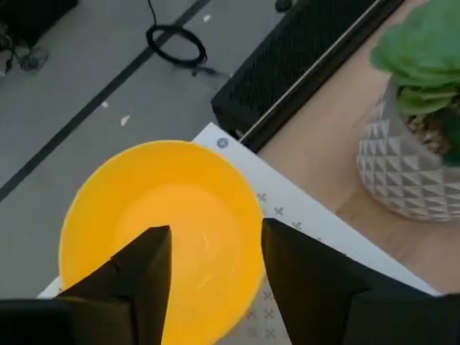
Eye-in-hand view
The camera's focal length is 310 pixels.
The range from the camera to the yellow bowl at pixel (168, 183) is 213 mm.
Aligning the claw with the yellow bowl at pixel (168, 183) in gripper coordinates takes 22 mm left and 22 mm down.
